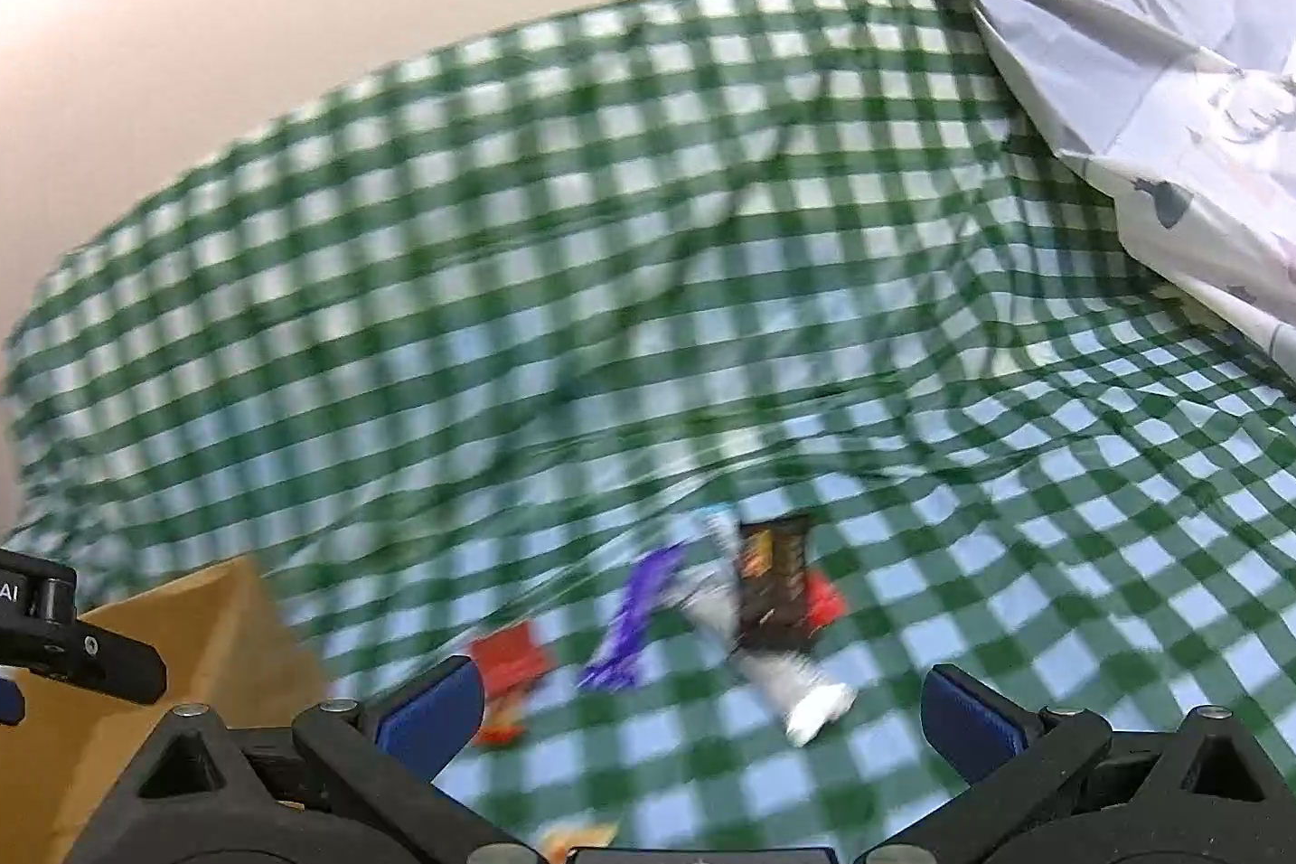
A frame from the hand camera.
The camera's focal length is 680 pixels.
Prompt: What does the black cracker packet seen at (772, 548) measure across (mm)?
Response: Approx. 43 mm

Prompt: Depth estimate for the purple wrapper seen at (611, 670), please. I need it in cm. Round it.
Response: Approx. 41 cm

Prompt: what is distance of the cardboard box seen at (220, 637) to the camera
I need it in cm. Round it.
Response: Approx. 32 cm

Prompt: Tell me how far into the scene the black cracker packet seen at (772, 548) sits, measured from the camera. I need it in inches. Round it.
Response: Approx. 18 in

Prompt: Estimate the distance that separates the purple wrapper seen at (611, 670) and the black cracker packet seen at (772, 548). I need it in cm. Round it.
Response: Approx. 13 cm

